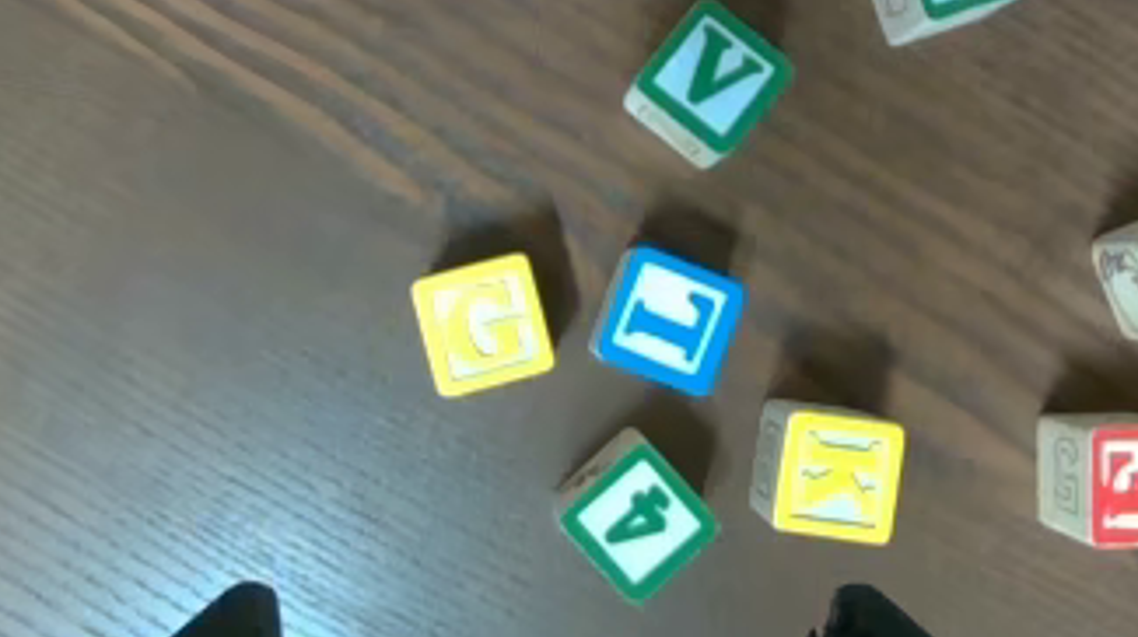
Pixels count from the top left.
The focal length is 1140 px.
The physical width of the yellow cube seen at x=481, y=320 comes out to 1.2 in.
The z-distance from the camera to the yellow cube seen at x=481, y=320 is 11.2 in.
